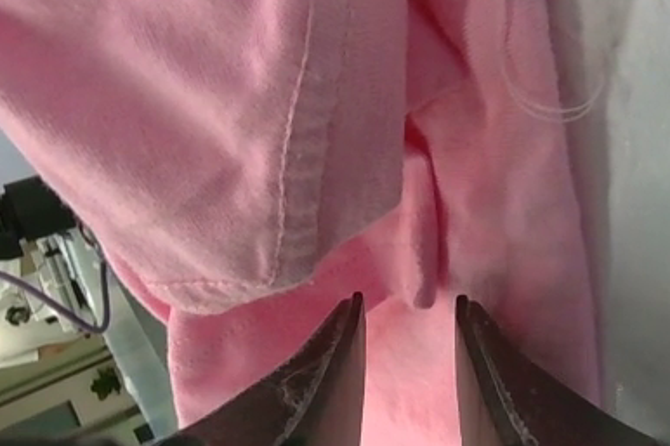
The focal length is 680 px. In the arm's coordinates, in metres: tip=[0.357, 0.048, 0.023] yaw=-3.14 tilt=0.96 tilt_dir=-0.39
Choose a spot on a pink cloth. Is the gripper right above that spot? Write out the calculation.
Pink cloth: at (252, 25)
Where the gripper would land: (460, 294)
Offset right in the picture ≈ 0.008 m (measured parallel to the ground, though from here the point appears left of the landing spot)
Offset up in the picture ≈ 0.071 m
Picture right, in the arm's axes = (cos(yaw), sin(yaw)) = (cos(-3.14), sin(-3.14)) = (-1.000, -0.002)
Picture up, in the arm's axes = (-sin(yaw), cos(yaw)) = (0.002, -1.000)
Move = offset right * picture right + offset up * picture up = 0.008 * (-1.000, -0.002) + 0.071 * (0.002, -1.000) = (-0.008, -0.071) m
New position = tip + move = (0.357, 0.048) + (-0.008, -0.071) = (0.349, -0.023) m
Distance to move = sqrt((-0.008)^2 + (-0.071)^2) = 0.071 m
Lined up (within 0.02 m)? 0.071 >= 0.02, so no
